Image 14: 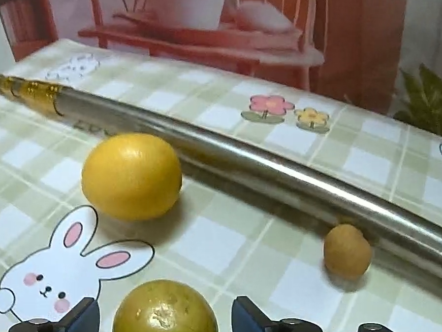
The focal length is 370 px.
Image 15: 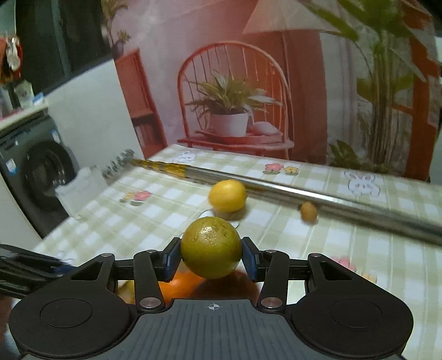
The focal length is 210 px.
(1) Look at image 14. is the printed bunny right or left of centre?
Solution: Left.
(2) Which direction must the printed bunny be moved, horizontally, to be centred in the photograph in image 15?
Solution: Left.
